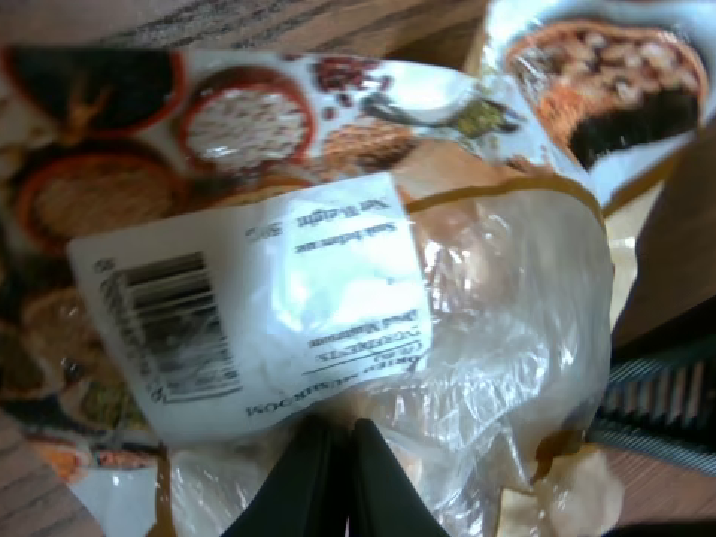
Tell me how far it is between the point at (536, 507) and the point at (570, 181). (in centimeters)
I'd say 7.9 cm.
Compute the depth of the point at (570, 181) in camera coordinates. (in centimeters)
The camera is 10.9 cm from the point at (570, 181).
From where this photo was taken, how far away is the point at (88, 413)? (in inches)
3.5 in from the camera.
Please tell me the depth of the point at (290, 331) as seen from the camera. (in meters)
Roughly 0.086 m.
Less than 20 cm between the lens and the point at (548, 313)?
yep
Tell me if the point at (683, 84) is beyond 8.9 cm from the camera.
yep
